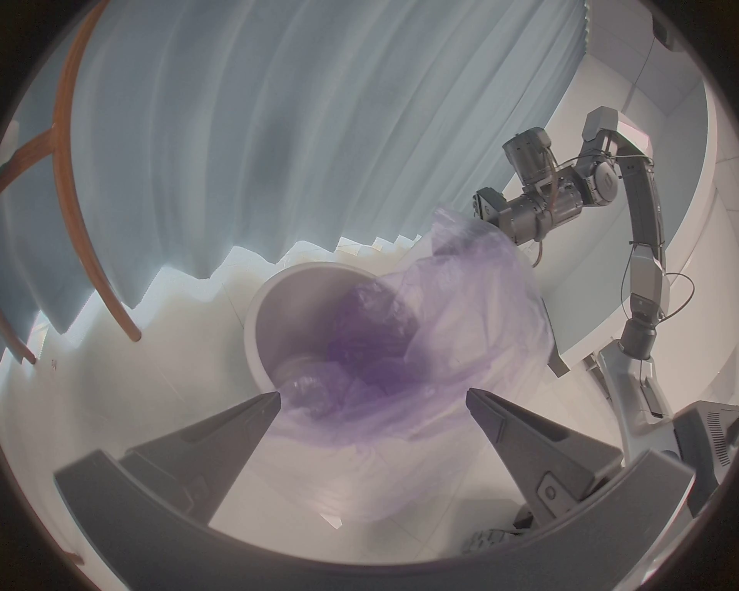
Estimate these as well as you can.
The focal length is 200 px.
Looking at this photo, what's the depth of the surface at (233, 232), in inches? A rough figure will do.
Roughly 18 inches.

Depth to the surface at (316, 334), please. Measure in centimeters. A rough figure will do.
Somewhere near 36 centimeters.

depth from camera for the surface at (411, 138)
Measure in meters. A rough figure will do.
It's 0.54 meters away.

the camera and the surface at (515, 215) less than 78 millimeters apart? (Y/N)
N.

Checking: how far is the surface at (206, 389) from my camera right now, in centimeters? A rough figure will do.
The depth is 28 centimeters.

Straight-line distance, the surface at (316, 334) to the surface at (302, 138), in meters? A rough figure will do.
~0.38 meters

